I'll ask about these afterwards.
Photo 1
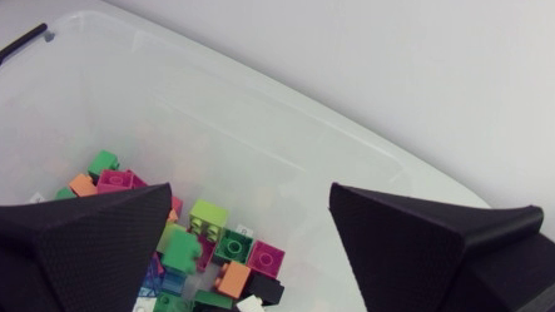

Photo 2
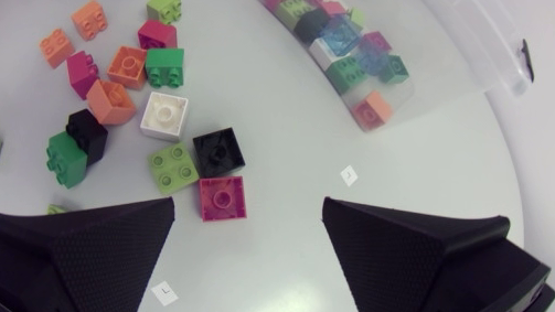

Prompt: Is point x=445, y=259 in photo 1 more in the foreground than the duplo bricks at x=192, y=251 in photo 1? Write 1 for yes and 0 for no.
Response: 1

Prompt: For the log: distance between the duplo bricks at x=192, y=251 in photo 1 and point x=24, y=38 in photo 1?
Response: I get 215 mm.

